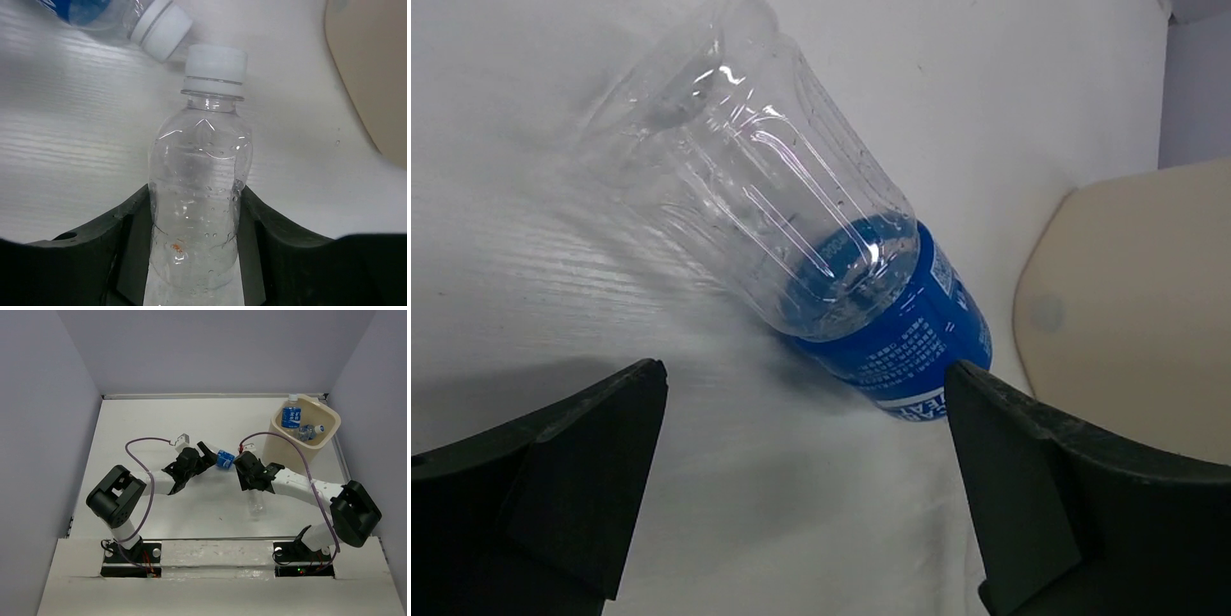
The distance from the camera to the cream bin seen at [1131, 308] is 287mm.
